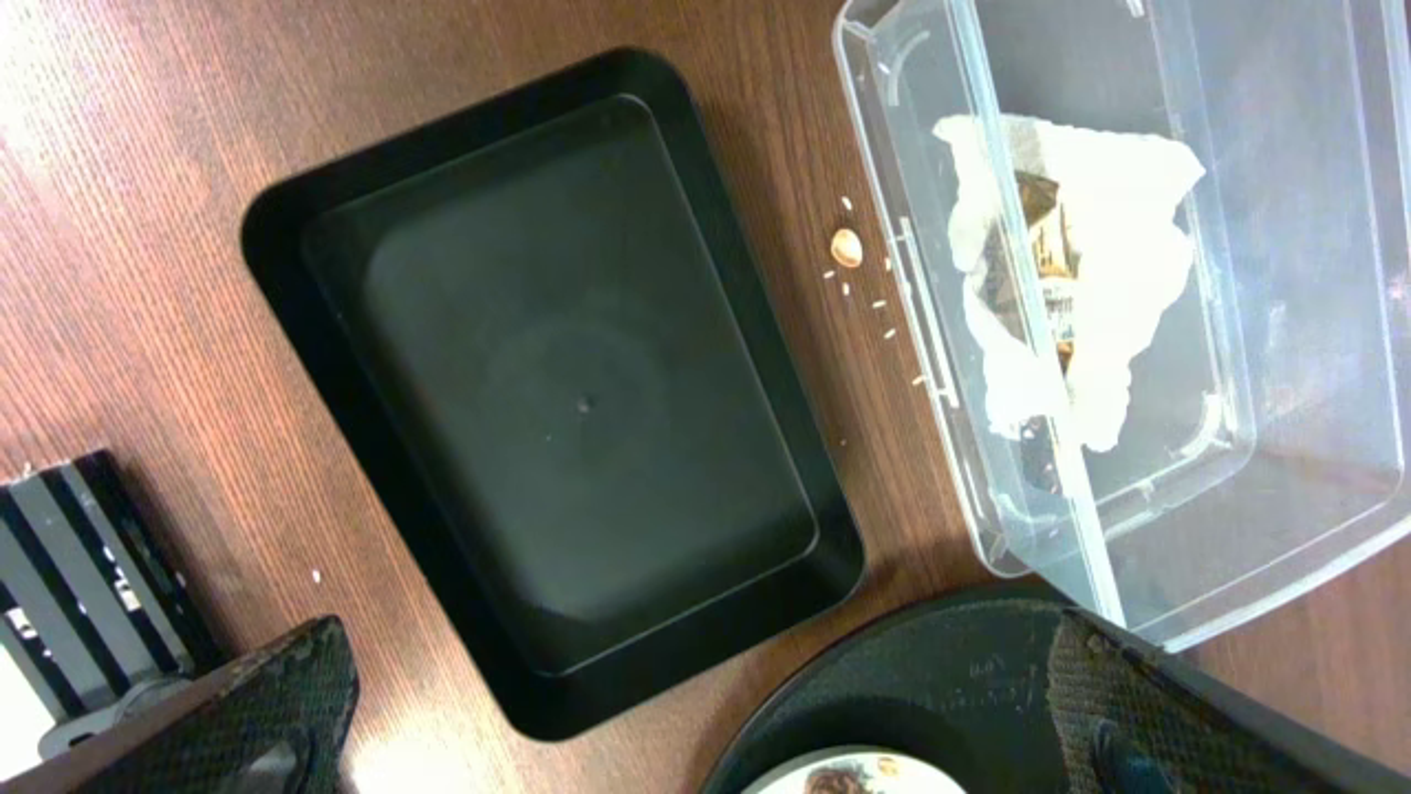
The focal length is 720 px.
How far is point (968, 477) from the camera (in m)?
0.40
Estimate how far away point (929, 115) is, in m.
0.33
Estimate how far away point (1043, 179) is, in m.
0.35
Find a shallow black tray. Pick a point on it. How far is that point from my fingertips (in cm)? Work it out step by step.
Where the fingertips would meet: pixel (700, 652), depth ~ 9.5 cm
Shallow black tray: pixel (501, 265), depth ~ 32.8 cm
Ahead = object depth - fingertip depth = 32.8 - 9.5 = 23.3 cm
Right of the fingertips ~ -9.4 cm
Down from the fingertips ~ -9.5 cm
Straight-line distance = sqrt(ahead**2 + right**2 + down**2) = sqrt(23.3**2 + (-9.4)**2 + (-9.5)**2) = 26.9 cm
